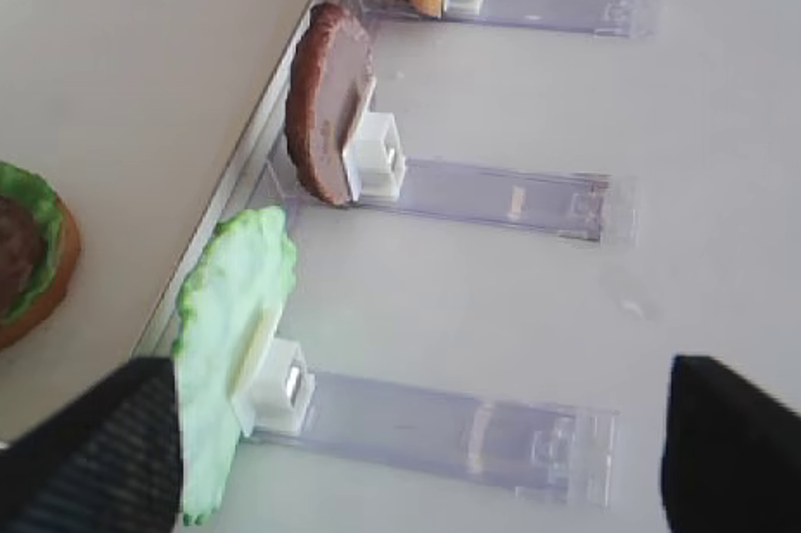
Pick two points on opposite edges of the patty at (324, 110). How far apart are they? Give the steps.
Physical size ≈ 8.1 cm
Edges: (310, 190), (343, 8)
Apparent size = √((343 - 310)² + (190 - 8)²) = 185 px
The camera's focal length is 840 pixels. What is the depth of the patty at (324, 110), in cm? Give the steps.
Depth = focal length · physical size / apparent size = 840 · 8.1 / 185 = 36.8 cm
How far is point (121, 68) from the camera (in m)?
0.505
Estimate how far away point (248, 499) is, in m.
0.338
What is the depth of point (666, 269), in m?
0.384
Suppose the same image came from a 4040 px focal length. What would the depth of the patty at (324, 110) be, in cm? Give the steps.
Depth = focal length · physical size / apparent size = 4040 · 8.1 / 185 = 176.9 cm
